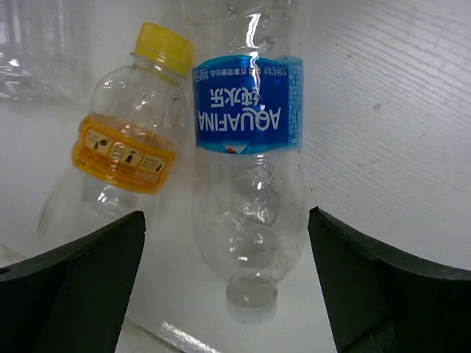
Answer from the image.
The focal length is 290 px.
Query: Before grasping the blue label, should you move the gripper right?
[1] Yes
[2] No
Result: [1] Yes
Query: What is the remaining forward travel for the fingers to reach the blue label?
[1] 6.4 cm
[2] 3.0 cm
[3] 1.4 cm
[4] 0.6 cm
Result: [2] 3.0 cm
